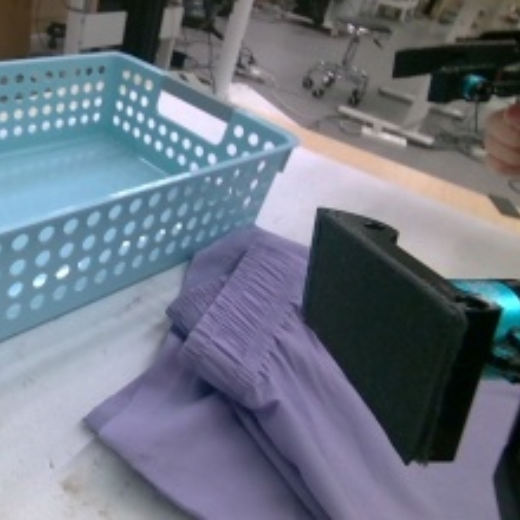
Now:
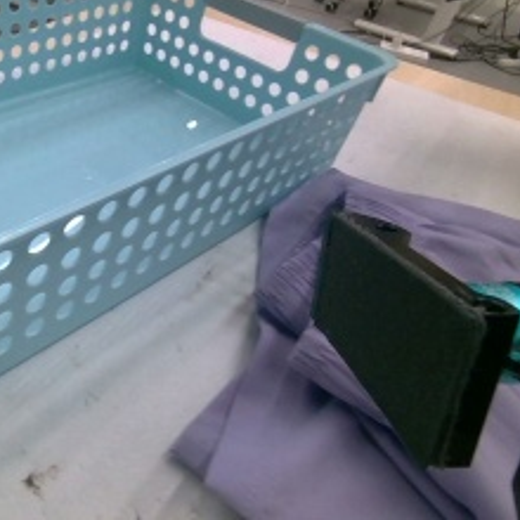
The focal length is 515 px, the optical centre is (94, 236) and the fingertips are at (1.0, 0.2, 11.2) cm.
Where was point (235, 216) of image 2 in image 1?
[162, 254]
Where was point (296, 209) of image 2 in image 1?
[217, 253]
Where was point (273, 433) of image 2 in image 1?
[161, 410]
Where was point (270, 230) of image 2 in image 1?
[194, 269]
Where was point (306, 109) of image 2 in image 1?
[228, 169]
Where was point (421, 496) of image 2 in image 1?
[271, 464]
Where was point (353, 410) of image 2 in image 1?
[227, 398]
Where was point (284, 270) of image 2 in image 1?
[190, 294]
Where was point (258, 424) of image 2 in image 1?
[154, 405]
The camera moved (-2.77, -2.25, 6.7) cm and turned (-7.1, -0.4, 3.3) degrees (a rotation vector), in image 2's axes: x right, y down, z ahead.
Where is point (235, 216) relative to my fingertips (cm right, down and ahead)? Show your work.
Same point in image 1: (162, 254)
Lens distortion: small
Corrected for the turn = (162, 254) rotated by (7.1, 0.4, -3.3) degrees = (165, 186)
Disparity in x = 165 − 235 = -70 px
Pixels from centre = 165 − 94 = 71 px
Depth = (focal length × move right − pixels from centre × move ahead) ÷ disparity = (515 × (-2.77) − 71 × 6.7) ÷ (-70) = (-1426.55 − 475.7) ÷ (-70) = -1902.25 ÷ (-70) = 27.2 cm
Right of the camera = (x − centre x) × depth ÷ focal length = (235 − 94) × 27.2 ÷ 515 = 7.4 cm
Down from the camera = (y − centre y) × depth ÷ focal length = (216 − 236) × 27.2 ÷ 515 = -1.1 cm
Offset = (right, down, depth) − fingertips = (7.4, -1.1, 27.2) − (1.0, 0.2, 11.2) = (6.4, -1.3, 16.0) cm
Between the fingers? no
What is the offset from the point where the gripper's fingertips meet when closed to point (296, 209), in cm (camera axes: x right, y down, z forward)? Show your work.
Same point in image 1: (217, 253)
Lens distortion: small
Corrected for the turn = (217, 253) rotated by (7.1, 0.4, -3.3) degrees = (220, 182)
Disparity in x = 220 − 296 = -76 px
Pixels from centre = 220 − 94 = 126 px
Depth = (focal length × move right − pixels from centre × move ahead) ÷ disparity = (515 × (-2.77) − 126 × 6.7) ÷ (-76) = (-1426.55 − 844.2) ÷ (-76) = -2270.75 ÷ (-76) = 29.9 cm
Right of the camera = (x − centre x) × depth ÷ focal length = (296 − 94) × 29.9 ÷ 515 = 11.7 cm
Down from the camera = (y − centre y) × depth ÷ focal length = (209 − 236) × 29.9 ÷ 515 = -1.6 cm
Offset = (right, down, depth) − fingertips = (11.7, -1.6, 29.9) − (1.0, 0.2, 11.2) = (10.7, -1.8, 18.7) cm
Between the fingers? no
